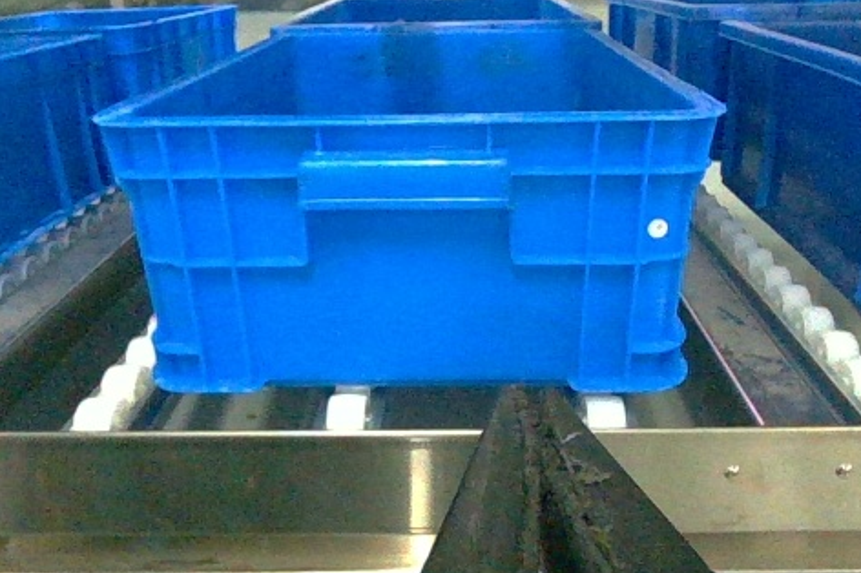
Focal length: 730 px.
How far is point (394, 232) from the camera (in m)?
0.381
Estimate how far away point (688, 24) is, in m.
0.816
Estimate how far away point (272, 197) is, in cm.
37.4
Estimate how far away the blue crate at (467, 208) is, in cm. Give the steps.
True span ≈ 28.9 cm
Edge pixels: (134, 208), (690, 208)
Span in pixels = 690 - 134 = 556 px
Distance from the camera = focal length * true span / span in pixels = 730 * 28.9 / 556 = 37.9 cm
